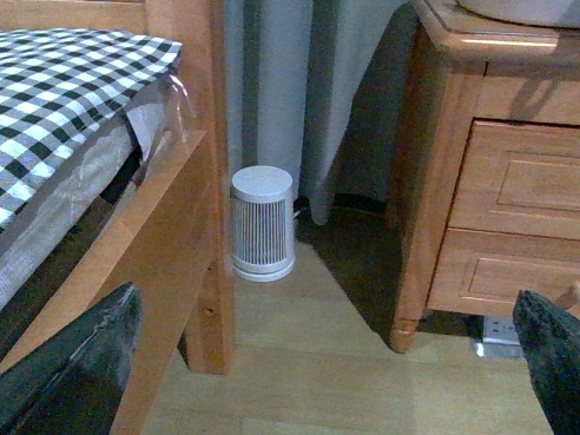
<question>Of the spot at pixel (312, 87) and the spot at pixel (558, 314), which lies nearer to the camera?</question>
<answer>Closer: the spot at pixel (558, 314)</answer>
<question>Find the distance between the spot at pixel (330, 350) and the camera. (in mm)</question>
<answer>The spot at pixel (330, 350) sits about 772 mm away.</answer>
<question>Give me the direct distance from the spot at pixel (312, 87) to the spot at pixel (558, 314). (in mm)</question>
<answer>Estimated: 840 mm.</answer>
